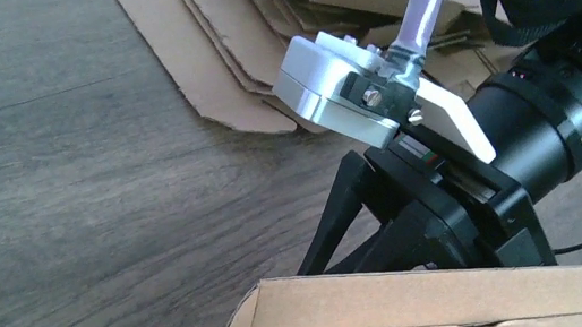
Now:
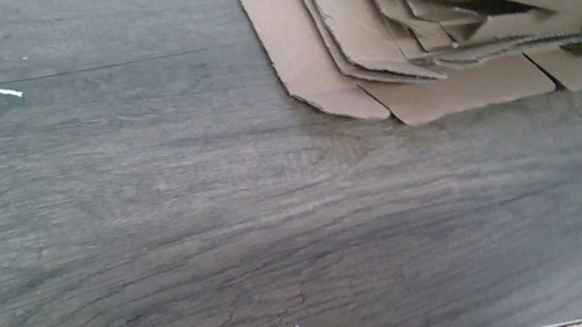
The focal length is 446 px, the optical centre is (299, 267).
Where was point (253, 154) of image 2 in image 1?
[175, 178]
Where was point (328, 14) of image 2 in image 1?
[225, 34]
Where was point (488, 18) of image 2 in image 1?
[370, 30]
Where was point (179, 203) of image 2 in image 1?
[111, 236]
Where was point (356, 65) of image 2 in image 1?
[258, 81]
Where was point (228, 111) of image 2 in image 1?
[143, 139]
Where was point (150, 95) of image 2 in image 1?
[61, 132]
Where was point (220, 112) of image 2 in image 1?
[135, 141]
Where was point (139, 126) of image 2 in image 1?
[56, 164]
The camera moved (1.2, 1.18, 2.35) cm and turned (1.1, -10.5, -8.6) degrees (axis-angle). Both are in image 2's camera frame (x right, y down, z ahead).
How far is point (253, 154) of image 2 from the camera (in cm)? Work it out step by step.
Match in image 1: (175, 178)
Lens distortion: small
With the camera's turn undone = (175, 178) rotated by (-1.1, 10.5, 8.6) degrees = (273, 178)
Shift in y = 178 - 154 = 24 px
Pixels from centre = 178 - 267 = -89 px
Depth = (focal length * move down - pixels from centre * move ahead) / shift = (446 * 1.18 - (-89) * 2.35) / 24 = (526.28 - (-209.15)) / 24 = 735.43 / 24 = 30.6 cm
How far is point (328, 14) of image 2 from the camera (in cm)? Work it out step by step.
Match in image 1: (225, 34)
Lens distortion: small
With the camera's turn undone = (225, 34) rotated by (-1.1, 10.5, 8.6) degrees = (342, 44)
Shift in y = 44 - 14 = 30 px
Pixels from centre = 44 - 267 = -223 px
Depth = (focal length * move down - pixels from centre * move ahead) / shift = (446 * 1.18 - (-223) * 2.35) / 30 = (526.28 - (-524.05)) / 30 = 1050.33 / 30 = 35.0 cm
